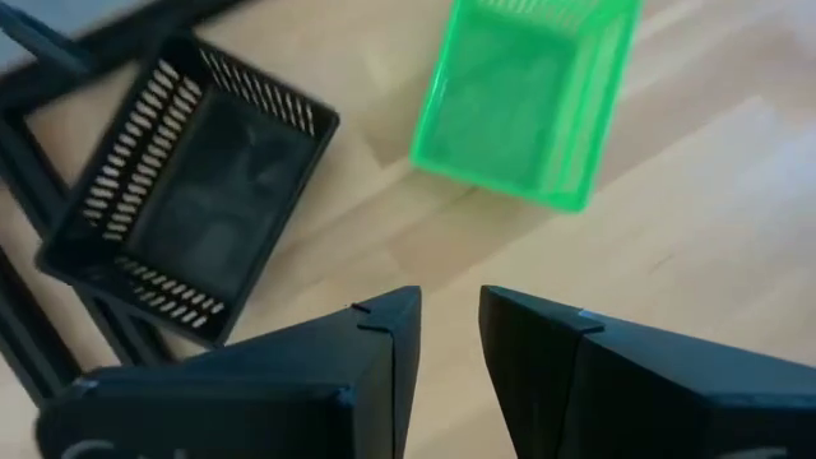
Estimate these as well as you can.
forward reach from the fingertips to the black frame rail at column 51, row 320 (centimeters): 13.2
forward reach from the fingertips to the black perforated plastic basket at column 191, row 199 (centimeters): 16.7
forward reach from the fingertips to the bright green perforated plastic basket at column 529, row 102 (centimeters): 21.9
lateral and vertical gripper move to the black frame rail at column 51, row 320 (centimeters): 24.4 to the left, 8.9 down
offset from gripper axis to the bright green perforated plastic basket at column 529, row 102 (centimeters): 7.5 to the right, 4.2 up
